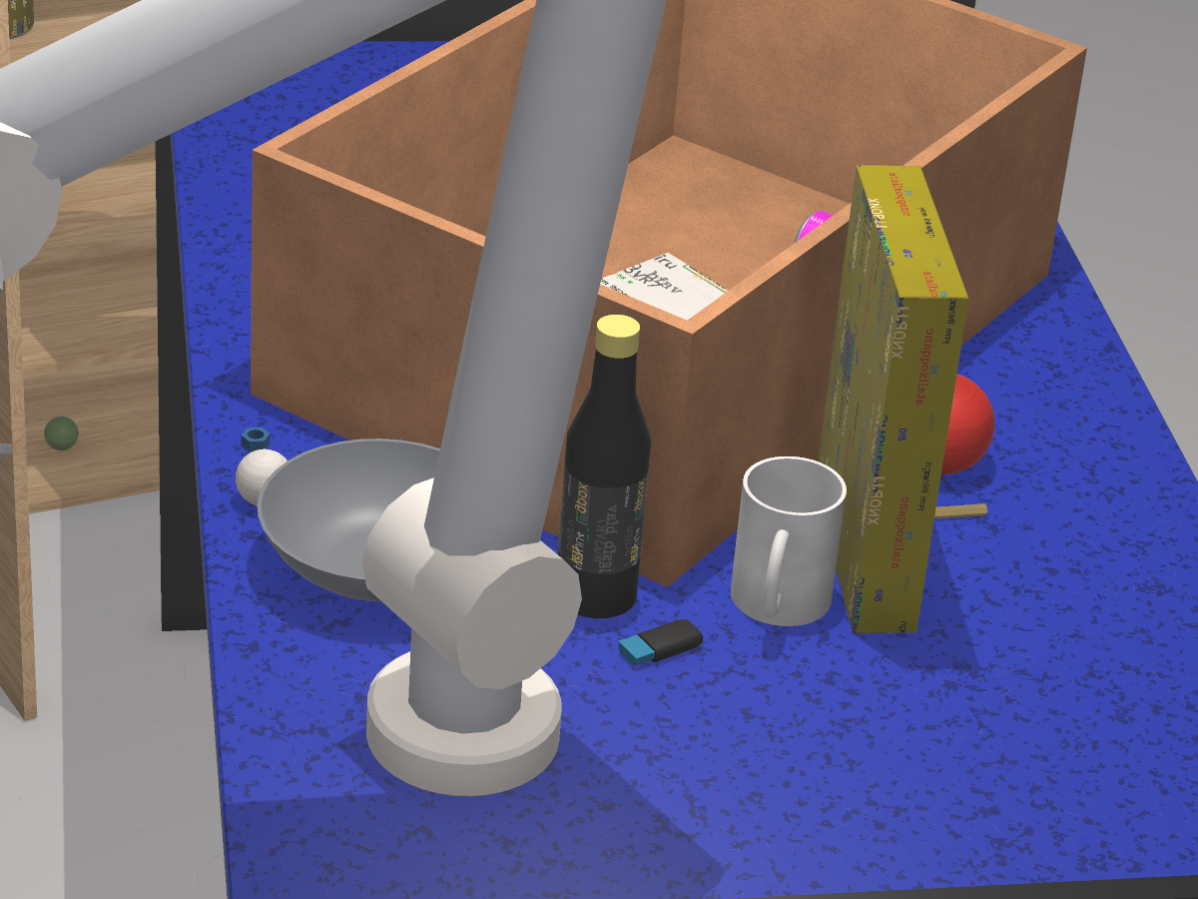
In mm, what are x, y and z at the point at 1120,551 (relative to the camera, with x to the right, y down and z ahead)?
(398, 78, 2374)

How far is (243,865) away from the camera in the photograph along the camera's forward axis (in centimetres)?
201.2

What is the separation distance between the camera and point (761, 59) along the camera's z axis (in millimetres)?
2782

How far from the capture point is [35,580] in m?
3.421

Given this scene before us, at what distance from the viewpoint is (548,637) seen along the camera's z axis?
6.732 feet

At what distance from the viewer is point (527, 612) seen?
202.6cm

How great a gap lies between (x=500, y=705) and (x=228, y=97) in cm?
48.6

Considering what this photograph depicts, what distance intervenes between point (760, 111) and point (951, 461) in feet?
1.718

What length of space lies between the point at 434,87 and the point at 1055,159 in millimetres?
535

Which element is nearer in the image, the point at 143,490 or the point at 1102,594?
the point at 1102,594

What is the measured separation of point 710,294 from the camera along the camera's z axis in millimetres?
2645

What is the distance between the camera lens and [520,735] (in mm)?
2086

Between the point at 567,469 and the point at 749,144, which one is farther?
the point at 749,144

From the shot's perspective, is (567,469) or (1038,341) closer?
(567,469)

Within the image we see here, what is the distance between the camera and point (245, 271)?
8.631ft

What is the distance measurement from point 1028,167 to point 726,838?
766 mm

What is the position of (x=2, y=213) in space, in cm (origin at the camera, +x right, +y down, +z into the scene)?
(-34.5, -13.7, 180.0)
